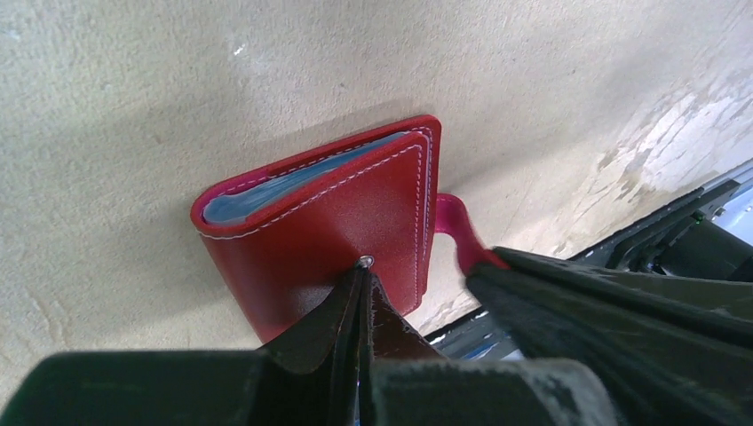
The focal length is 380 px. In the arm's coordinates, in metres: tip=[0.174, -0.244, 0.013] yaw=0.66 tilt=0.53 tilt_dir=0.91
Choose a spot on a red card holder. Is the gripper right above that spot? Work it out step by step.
Red card holder: pixel (359, 213)
Where the gripper would land: (348, 258)
Gap right in the picture ≈ -0.003 m
Gap up in the picture ≈ 0.037 m
Picture right, in the arm's axes = (cos(yaw), sin(yaw)) = (cos(0.66), sin(0.66)) = (0.790, 0.613)
Picture up, in the arm's axes = (-sin(yaw), cos(yaw)) = (-0.613, 0.790)
Move = gap right * picture right + gap up * picture up = -0.003 * (0.790, 0.613) + 0.037 * (-0.613, 0.790) = (-0.025, 0.027) m
Goal = tip + move = (0.174, -0.244) + (-0.025, 0.027) = (0.149, -0.217) m
Length of the move = sqrt((-0.025)^2 + 0.027^2) = 0.037 m
Lined up (within 0.02 m)? 0.037 >= 0.02, so no
